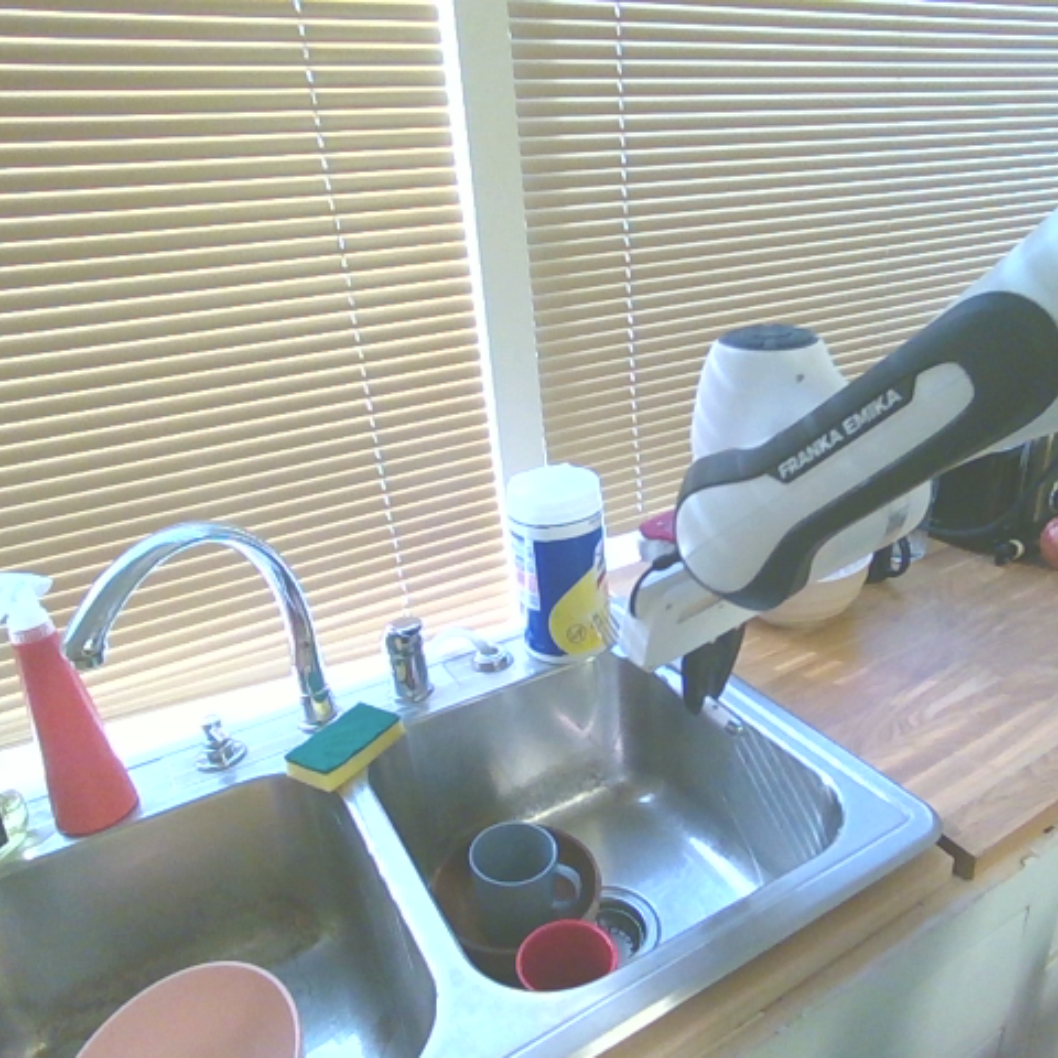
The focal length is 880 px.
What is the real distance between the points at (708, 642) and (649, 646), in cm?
8.4
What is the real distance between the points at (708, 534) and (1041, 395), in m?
0.197
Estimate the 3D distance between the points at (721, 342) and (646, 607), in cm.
19.9
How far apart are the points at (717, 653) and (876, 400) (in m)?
0.355
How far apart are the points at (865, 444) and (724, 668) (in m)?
0.361
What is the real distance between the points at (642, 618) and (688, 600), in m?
0.038
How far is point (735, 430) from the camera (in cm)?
59.7
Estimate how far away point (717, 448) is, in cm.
61.1
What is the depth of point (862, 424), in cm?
44.1
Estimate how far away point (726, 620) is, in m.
0.712
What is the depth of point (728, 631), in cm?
73.9
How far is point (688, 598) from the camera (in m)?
0.661
